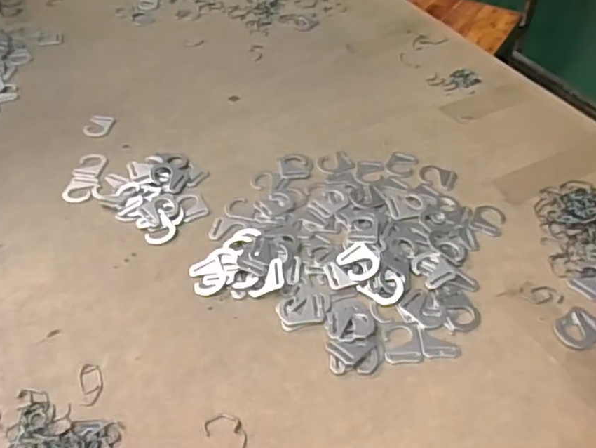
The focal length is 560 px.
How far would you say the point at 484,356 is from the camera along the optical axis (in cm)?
52.0

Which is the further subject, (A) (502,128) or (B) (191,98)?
(B) (191,98)

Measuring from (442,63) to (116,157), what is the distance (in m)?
0.516

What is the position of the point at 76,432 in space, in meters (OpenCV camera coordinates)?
(-0.184, 0.173, 0.466)

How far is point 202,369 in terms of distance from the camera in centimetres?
51.1

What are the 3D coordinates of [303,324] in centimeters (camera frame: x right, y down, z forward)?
(0.6, 9.8, 54.4)

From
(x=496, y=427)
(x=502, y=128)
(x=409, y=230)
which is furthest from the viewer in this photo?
(x=502, y=128)

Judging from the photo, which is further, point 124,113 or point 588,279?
point 124,113

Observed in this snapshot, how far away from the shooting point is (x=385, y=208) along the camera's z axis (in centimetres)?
64.9

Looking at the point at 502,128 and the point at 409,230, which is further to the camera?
the point at 502,128

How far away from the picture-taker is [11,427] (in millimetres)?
473

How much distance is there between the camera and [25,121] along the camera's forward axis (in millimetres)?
782

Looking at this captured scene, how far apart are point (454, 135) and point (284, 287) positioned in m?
0.341

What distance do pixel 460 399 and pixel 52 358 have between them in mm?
374

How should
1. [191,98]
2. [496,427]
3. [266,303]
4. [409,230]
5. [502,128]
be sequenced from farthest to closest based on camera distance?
1. [191,98]
2. [502,128]
3. [409,230]
4. [266,303]
5. [496,427]

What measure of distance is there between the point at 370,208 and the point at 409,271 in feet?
0.326

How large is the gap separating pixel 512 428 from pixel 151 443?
0.994ft

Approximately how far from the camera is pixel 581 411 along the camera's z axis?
1.577ft

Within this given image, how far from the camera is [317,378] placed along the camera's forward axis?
507 mm

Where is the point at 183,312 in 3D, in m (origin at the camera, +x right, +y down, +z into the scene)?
(-0.113, 0.088, 0.554)

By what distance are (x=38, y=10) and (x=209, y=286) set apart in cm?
76.5

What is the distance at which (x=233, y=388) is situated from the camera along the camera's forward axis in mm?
499

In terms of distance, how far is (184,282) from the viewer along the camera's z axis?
1.918 feet
